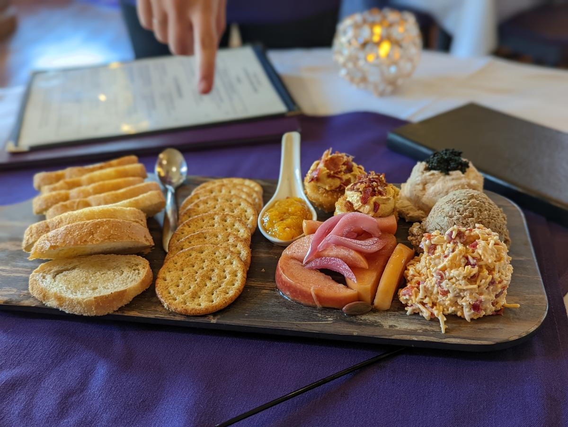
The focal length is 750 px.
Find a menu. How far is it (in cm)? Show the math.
Position in the image: (144, 99)
Endpoints: (22, 112), (273, 85)
Apparent size = √((273 - 22)² + (112 - 85)²) = 252 px
Actual size ≈ 25.7 cm
Distance = focal length · actual size / apparent size = 750 · 25.7 / 252 = 76.5 cm
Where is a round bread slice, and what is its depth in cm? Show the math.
Position in the image: (91, 283)
Endpoints: (29, 289), (152, 276)
Apparent size = √((152 - 29)² + (289 - 276)²) = 124 px
Actual size ≈ 8.3 cm
Distance = focal length · actual size / apparent size = 750 · 8.3 / 124 = 50.2 cm
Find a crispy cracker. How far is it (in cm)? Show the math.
Position in the image: (199, 280)
Endpoints: (155, 292), (245, 268)
Apparent size = √((245 - 155)² + (292 - 268)²) = 93 px
Actual size ≈ 6.3 cm
Distance = focal length · actual size / apparent size = 750 · 6.3 / 93 = 50.8 cm
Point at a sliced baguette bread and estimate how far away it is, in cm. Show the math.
Position in the image: (93, 239)
Endpoints: (32, 246), (149, 234)
Apparent size = √((149 - 32)² + (246 - 234)²) = 118 px
Actual size ≈ 8.1 cm
Distance = focal length · actual size / apparent size = 750 · 8.1 / 118 = 51.5 cm
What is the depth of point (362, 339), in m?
0.466
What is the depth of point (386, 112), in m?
0.741
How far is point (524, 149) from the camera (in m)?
0.624
